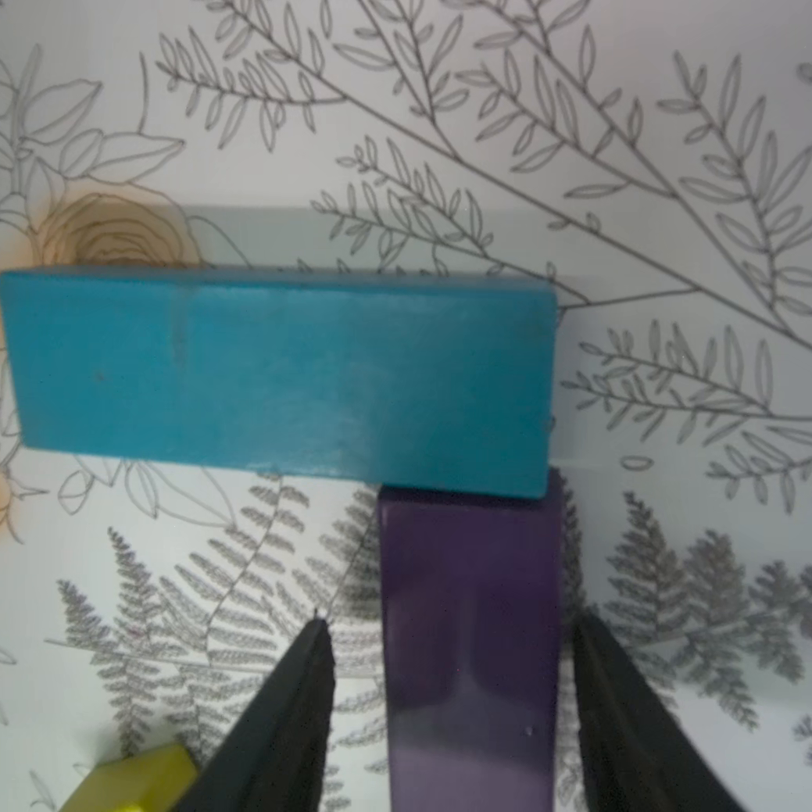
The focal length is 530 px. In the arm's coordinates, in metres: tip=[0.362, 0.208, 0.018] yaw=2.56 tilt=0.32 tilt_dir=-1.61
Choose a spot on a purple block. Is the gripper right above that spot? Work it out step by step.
Purple block: at (470, 589)
Where the gripper would land: (448, 646)
Offset right in the image: about 0.005 m
Offset up in the image: about 0.019 m
Image right, in the arm's axes = (cos(yaw), sin(yaw)) = (cos(2.56), sin(2.56)) = (-0.836, 0.549)
Image up, in the arm's axes = (-sin(yaw), cos(yaw)) = (-0.549, -0.836)
Move = offset right * image right + offset up * image up = 0.005 * (-0.836, 0.549) + 0.019 * (-0.549, -0.836) = (-0.015, -0.013) m
New position = tip + move = (0.362, 0.208) + (-0.015, -0.013) = (0.347, 0.195) m
Distance to move = sqrt((-0.015)^2 + (-0.013)^2) = 0.01985 m
Lined up (within 0.02 m)? 0.01985 < 0.02, so yes
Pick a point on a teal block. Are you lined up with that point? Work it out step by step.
Teal block: at (273, 378)
Where the gripper would land: (448, 646)
Offset right in the image: about -0.025 m
Offset up in the image: about 0.048 m
Image right, in the arm's axes = (cos(yaw), sin(yaw)) = (cos(2.56), sin(2.56)) = (-0.836, 0.549)
Image up, in the arm's axes = (-sin(yaw), cos(yaw)) = (-0.549, -0.836)
Move = offset right * image right + offset up * image up = -0.025 * (-0.836, 0.549) + 0.048 * (-0.549, -0.836) = (-0.005, -0.054) m
New position = tip + move = (0.362, 0.208) + (-0.005, -0.054) = (0.357, 0.154) m
Distance to move = sqrt((-0.005)^2 + (-0.054)^2) = 0.054 m
Lined up (within 0.02 m)? 0.054 >= 0.02, so no
